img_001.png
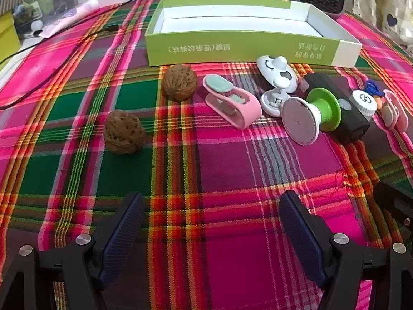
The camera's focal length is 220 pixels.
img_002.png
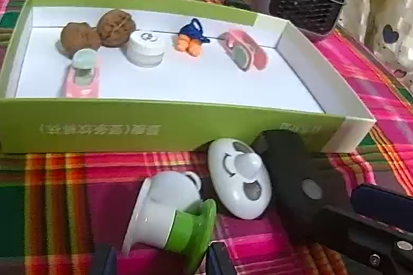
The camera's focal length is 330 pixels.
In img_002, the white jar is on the left.
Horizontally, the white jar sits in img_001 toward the right.
